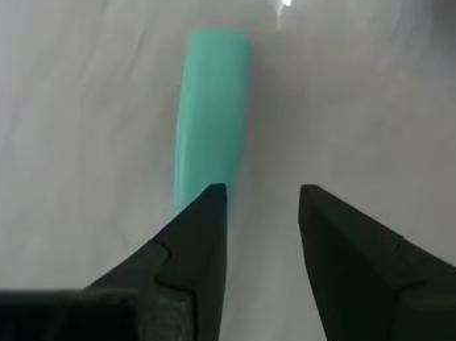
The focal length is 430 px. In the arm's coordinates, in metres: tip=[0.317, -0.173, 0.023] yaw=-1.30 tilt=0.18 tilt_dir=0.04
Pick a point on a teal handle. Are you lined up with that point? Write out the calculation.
Teal handle: at (212, 107)
Spot straight below the gripper: (254, 172)
Error right in the picture: about -0.013 m
Error up in the picture: about 0.022 m
Picture right, in the arm's axes = (cos(yaw), sin(yaw)) = (cos(-1.30), sin(-1.30)) = (0.267, -0.964)
Picture up, in the arm's axes = (-sin(yaw), cos(yaw)) = (0.964, 0.267)
Move = error right * picture right + error up * picture up = -0.013 * (0.267, -0.964) + 0.022 * (0.964, 0.267) = (0.018, 0.018) m
Goal = tip + move = (0.317, -0.173) + (0.018, 0.018) = (0.335, -0.155) m
Length of the move = sqrt(0.018^2 + 0.018^2) = 0.025 m
Lined up (within 0.02 m)? 0.025 >= 0.02, so no
